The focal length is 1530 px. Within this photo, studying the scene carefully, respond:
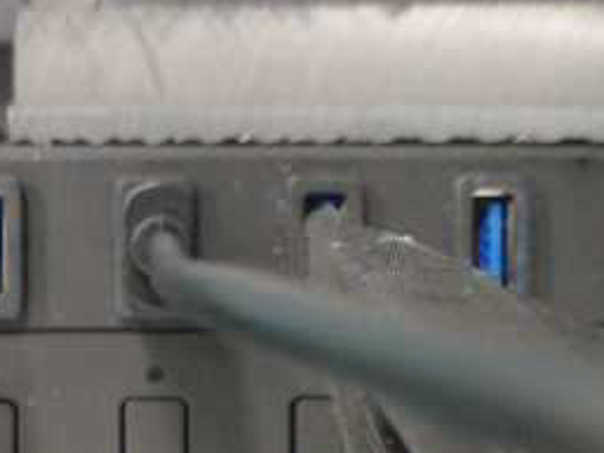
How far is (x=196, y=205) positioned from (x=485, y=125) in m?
0.037

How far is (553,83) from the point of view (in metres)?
0.194

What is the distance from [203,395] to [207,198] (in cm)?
2.4

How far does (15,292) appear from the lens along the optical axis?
0.589 ft

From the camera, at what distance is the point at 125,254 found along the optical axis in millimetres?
183

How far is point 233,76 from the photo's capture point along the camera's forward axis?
188 millimetres

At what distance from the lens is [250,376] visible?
18.6 centimetres

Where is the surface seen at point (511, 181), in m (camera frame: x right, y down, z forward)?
(0.025, -0.005, 0.191)

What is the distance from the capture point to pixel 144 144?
0.188 meters

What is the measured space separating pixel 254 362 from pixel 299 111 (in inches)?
1.24

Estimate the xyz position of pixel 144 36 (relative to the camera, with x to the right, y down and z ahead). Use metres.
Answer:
(-0.019, -0.023, 0.186)

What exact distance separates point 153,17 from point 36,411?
5.0cm

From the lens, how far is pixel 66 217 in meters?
0.183

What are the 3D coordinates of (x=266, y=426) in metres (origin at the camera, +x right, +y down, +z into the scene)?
(-0.004, 0.024, 0.187)

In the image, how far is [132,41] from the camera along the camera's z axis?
0.186 metres

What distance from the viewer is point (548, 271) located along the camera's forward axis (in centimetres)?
19.2
